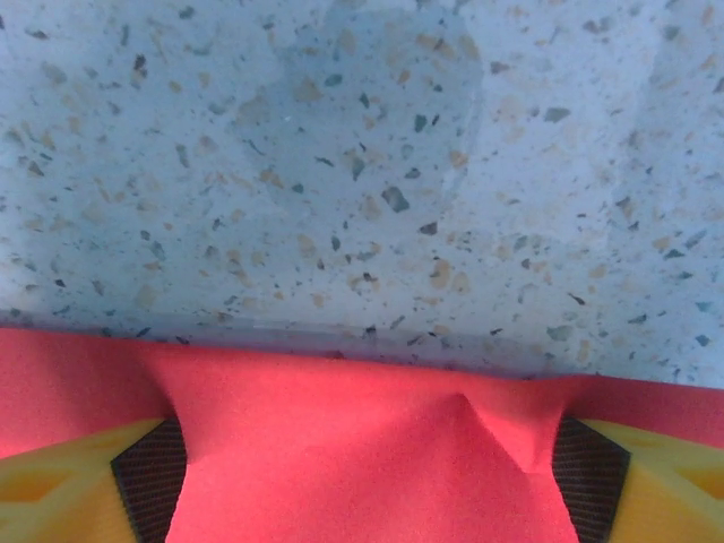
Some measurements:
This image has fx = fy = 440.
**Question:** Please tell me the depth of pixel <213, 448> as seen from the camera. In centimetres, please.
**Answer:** 9.2 centimetres

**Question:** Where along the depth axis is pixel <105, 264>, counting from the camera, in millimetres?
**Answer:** 79 millimetres

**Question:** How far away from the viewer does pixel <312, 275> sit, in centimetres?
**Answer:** 7.9 centimetres

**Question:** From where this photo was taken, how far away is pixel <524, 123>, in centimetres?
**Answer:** 6.9 centimetres

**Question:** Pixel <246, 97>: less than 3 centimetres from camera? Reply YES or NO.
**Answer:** NO

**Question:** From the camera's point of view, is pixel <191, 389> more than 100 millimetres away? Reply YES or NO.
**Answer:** NO

